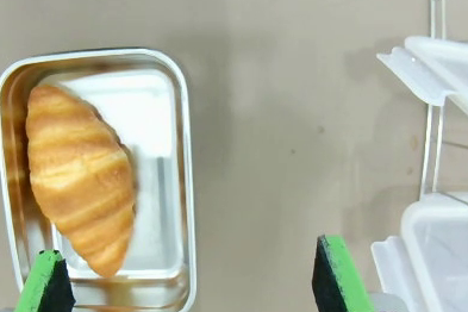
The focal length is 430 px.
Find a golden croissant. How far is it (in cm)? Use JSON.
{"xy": [81, 173], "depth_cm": 27.7}
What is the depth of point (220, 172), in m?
0.32
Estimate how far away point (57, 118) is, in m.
0.28
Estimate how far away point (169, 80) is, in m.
0.30
